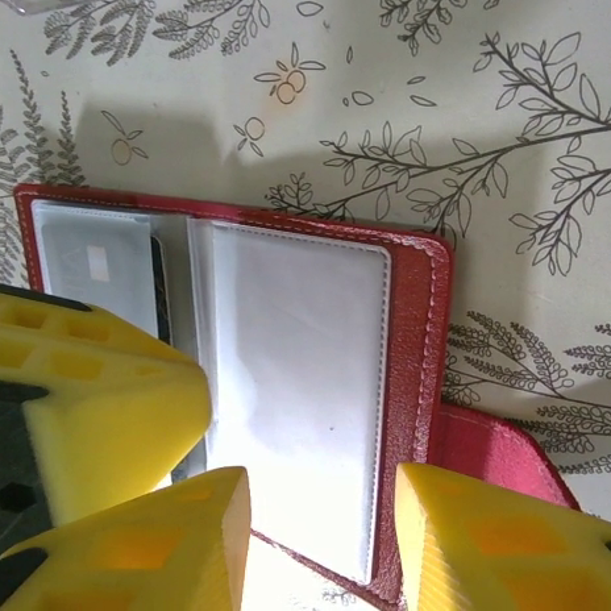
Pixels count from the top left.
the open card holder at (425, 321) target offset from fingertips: Right: 2.3cm, up: 1.7cm, forward: 3.2cm.
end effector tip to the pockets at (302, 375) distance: 4.7cm.
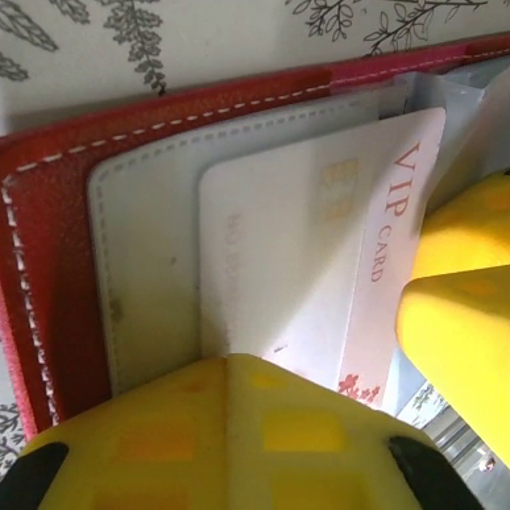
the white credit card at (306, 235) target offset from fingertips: Right: 1.4cm, up: 2.6cm, forward: 1.0cm.
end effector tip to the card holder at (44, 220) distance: 5.0cm.
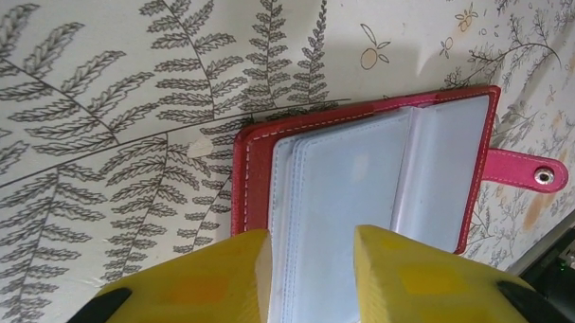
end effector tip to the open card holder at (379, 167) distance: 5.5cm.
